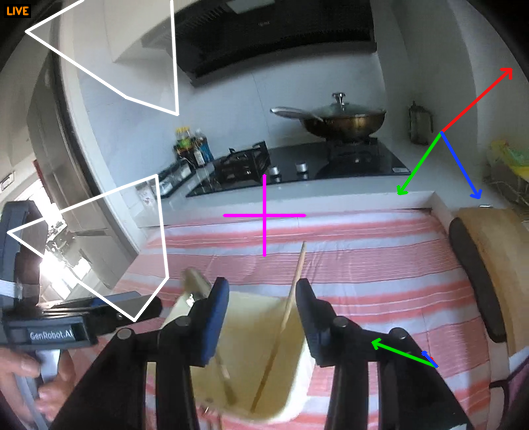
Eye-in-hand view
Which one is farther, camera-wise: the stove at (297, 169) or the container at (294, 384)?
stove
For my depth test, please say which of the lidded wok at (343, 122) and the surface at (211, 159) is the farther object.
surface at (211, 159)
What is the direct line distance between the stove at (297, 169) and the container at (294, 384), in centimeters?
57
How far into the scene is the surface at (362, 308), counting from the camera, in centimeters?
27
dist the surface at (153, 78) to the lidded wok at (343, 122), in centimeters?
98
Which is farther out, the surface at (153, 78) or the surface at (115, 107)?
surface at (153, 78)
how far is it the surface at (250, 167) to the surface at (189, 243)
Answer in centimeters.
38
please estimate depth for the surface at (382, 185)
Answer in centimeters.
44
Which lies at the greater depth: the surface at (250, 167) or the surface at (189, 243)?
surface at (250, 167)
